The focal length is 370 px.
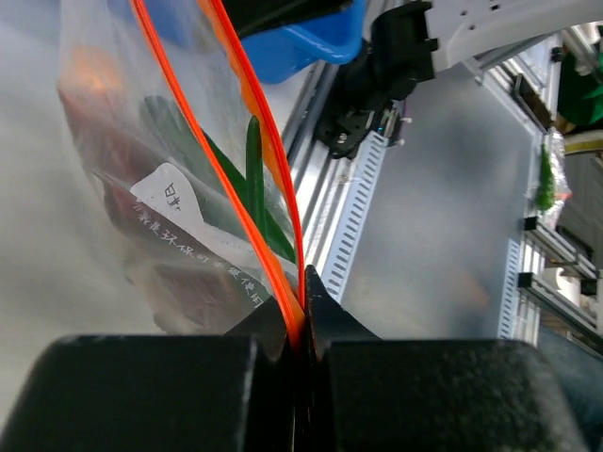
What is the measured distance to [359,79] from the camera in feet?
1.570

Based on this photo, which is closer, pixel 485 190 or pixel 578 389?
pixel 485 190

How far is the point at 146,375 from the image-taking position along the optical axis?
1.26 inches

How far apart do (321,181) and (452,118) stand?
338 millimetres

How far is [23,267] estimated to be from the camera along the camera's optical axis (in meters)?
0.303

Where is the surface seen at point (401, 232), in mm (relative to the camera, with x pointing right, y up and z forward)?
(144, -5, 547)

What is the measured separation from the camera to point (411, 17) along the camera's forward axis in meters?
0.398

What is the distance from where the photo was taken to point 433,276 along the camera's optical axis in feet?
1.864

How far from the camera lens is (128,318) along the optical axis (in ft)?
1.108

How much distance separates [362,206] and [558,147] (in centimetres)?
82.9

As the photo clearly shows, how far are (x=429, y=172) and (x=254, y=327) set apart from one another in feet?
1.880

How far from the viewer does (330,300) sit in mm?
107

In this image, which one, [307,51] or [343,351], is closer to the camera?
[343,351]

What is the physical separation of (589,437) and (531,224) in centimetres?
45.8

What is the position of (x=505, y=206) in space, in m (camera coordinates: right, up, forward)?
(0.392, 0.044, 0.714)

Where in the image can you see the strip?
(283, 254)

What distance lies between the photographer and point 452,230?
2.010ft

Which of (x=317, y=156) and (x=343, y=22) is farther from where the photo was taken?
(x=317, y=156)
